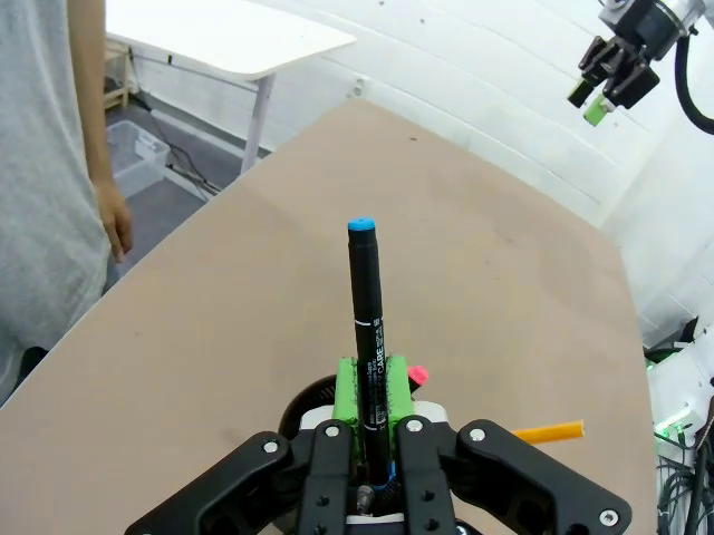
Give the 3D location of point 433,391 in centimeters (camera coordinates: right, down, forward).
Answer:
(6.5, 10.0, 32.8)

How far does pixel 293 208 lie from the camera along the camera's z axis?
42.4cm

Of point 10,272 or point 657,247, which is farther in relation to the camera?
point 657,247

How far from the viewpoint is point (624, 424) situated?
0.368 m

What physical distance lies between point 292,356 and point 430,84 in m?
1.510

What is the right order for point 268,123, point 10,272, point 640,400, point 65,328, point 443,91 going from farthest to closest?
point 268,123 > point 443,91 > point 640,400 > point 65,328 > point 10,272

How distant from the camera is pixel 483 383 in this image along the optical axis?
34.9 cm

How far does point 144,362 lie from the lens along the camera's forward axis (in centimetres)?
26.3

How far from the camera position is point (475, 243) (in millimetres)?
493

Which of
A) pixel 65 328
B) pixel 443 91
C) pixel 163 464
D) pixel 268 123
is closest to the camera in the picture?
pixel 163 464

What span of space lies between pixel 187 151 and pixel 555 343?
1.965 m

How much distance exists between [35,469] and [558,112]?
176.8cm

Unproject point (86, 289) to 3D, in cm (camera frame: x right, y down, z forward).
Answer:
(-29.5, 1.8, 37.4)

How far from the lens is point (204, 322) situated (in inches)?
11.90

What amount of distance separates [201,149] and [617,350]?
2.024 meters

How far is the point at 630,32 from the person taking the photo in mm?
316

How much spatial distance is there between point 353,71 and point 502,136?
68.8 cm

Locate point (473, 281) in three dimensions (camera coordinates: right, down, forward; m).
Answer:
(0.131, 0.009, 0.443)

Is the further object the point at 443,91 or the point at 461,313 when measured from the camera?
the point at 443,91

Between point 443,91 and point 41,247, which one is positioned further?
point 443,91

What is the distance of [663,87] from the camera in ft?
3.783

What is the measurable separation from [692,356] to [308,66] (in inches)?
67.66

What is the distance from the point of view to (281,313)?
33.3cm
